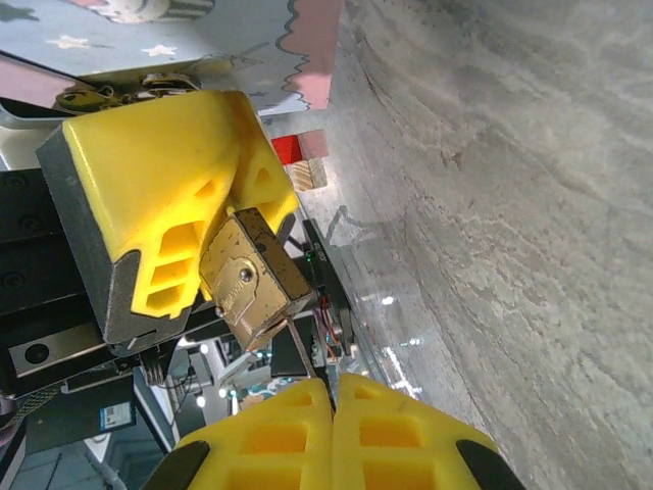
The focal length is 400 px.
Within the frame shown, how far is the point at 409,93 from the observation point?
4.65 inches

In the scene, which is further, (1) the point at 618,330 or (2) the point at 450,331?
(2) the point at 450,331

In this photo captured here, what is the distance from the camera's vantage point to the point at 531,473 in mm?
101

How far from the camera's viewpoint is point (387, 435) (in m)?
0.073

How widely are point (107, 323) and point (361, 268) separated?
0.571 feet

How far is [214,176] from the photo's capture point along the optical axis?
0.083 metres

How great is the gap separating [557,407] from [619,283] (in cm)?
3.7

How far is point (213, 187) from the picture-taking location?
86 mm

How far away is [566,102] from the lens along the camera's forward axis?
0.061m

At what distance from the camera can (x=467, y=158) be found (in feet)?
0.311

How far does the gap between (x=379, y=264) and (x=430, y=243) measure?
0.077 m

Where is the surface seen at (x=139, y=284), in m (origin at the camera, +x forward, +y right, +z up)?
(0.095, -0.045, -0.009)

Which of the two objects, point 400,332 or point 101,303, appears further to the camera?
point 400,332

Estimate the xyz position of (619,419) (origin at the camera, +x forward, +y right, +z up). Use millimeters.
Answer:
(66, 49, -29)

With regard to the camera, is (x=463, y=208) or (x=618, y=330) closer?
(x=618, y=330)

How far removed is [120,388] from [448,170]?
1016mm

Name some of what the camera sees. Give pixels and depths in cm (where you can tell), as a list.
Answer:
- thin key (303, 352)
- brass padlock (252, 279): 9.2 cm

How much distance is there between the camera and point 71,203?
3.80 inches
